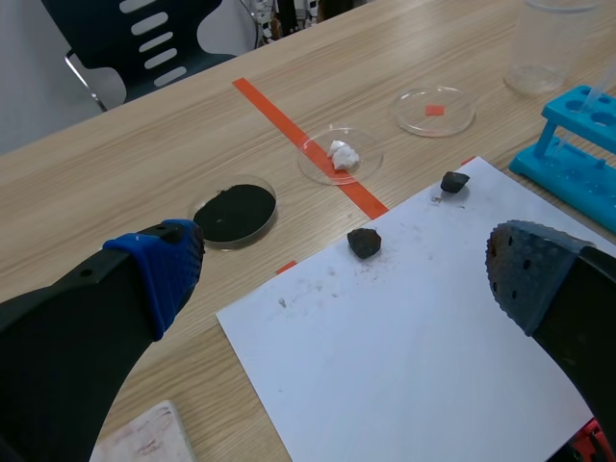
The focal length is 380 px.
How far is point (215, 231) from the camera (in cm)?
36.2
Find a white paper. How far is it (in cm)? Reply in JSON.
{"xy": [388, 358], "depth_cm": 27.2}
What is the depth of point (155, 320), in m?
0.097
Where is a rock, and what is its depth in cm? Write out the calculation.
Location: (364, 241)
Edges: (358, 228), (372, 255)
Span in the image = √((372 - 358)² + (255 - 228)²) = 30 px
Real span ≈ 2.6 cm
Distance from the camera = focal length · real span / span in the image = 380 · 2.6 / 30 = 32.9 cm
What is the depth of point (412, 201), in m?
0.361
